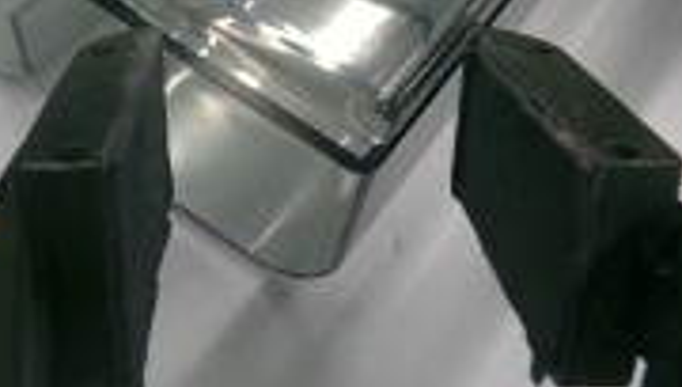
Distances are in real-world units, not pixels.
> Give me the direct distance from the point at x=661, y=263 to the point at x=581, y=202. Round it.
Roughly 1cm.
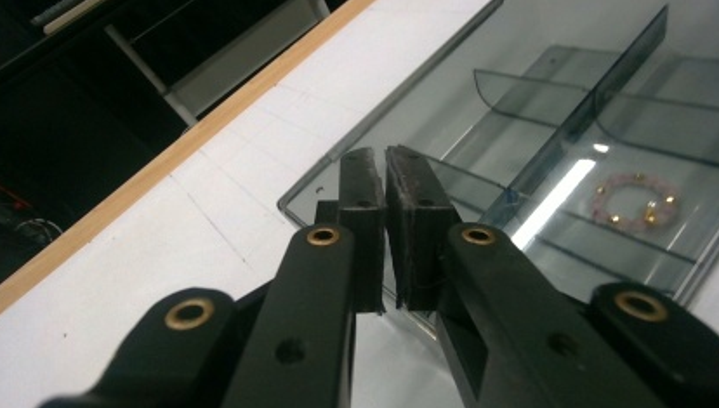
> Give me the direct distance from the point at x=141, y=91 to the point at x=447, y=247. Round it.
Roughly 157cm.
